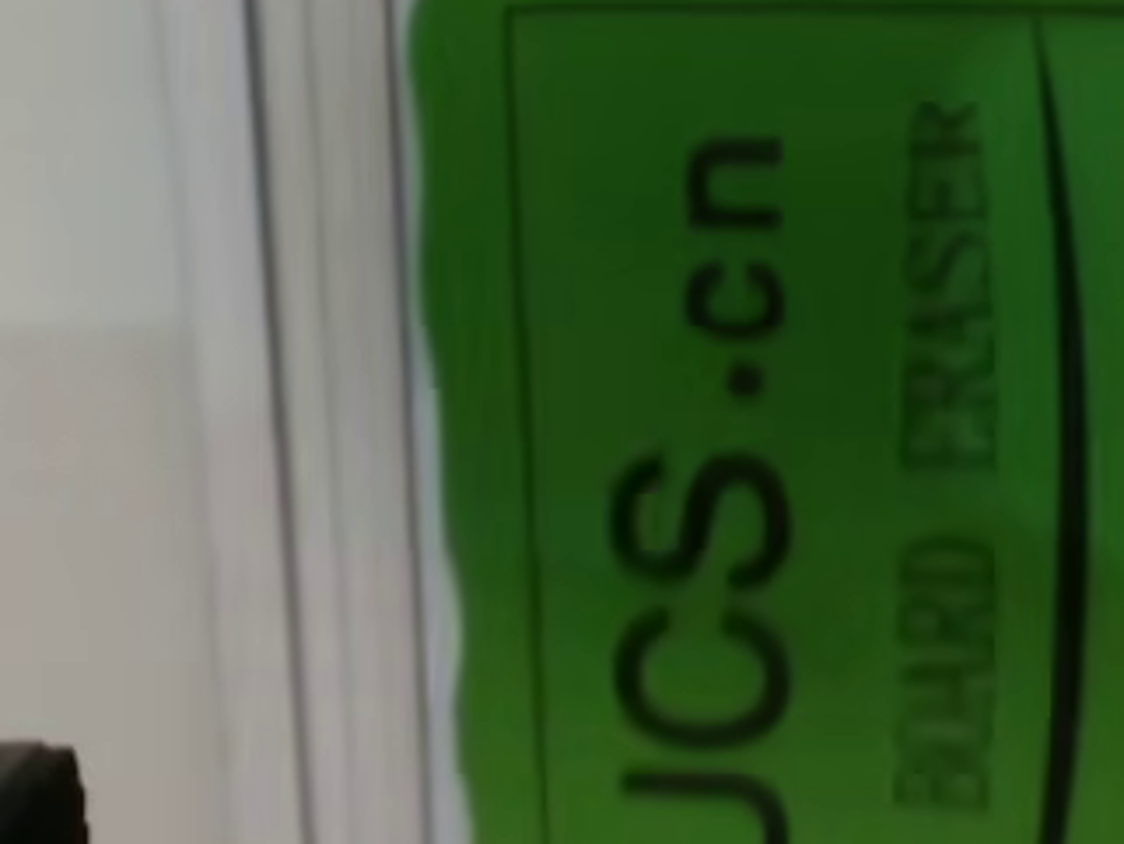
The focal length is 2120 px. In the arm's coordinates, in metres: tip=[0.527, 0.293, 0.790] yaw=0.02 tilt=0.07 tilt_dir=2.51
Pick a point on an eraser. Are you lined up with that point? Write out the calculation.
Eraser: pixel (856, 478)
Spot straight below the gripper: (748, 504)
Error right in the picture ≈ 0.008 m
Error up in the picture ≈ 0.002 m
Picture right, in the arm's axes = (cos(yaw), sin(yaw)) = (cos(0.02), sin(0.02)) = (1.000, 0.020)
Picture up, in the arm's axes = (-sin(yaw), cos(yaw)) = (-0.020, 1.000)
Move = error right × picture right + error up × picture up = 0.008 × (1.000, 0.020) + 0.002 × (-0.020, 1.000) = (0.008, 0.002) m
Target = tip + move = (0.527, 0.293) + (0.008, 0.002) = (0.535, 0.295) m
Length of the move = √(0.008² + 0.002²) = 0.008 m
Lined up (within 0.02 m)? 0.008 < 0.02, so yes
